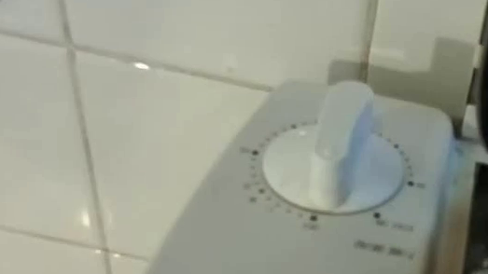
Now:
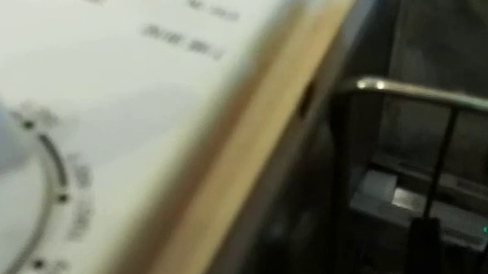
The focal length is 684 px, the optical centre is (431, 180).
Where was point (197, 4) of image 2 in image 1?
[382, 222]
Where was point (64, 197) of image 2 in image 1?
out of view
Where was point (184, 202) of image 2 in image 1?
out of view
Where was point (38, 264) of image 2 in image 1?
out of view
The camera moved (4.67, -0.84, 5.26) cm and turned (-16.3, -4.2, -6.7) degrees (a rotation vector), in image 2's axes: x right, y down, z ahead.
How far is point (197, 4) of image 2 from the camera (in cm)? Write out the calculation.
Match in image 1: (382, 222)
Lens distortion: small
Corrected for the turn = (382, 222) rotated by (16.3, 4.2, 6.7) degrees = (439, 22)
Parallax in x = 439 - 197 = 242 px
Pixels from centre = 439 - 431 = 8 px
Depth = (focal length × move right - pixels from centre × move ahead) / parallax = (684 × 4.67 - 8 × 5.26) / 242 = (3194.28 - 42.08) / 242 = 3152.2 / 242 = 13.0 cm
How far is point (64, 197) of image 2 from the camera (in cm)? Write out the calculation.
Match in image 1: out of view, so can't triangulate
Estimated depth ≈ 10.6 cm
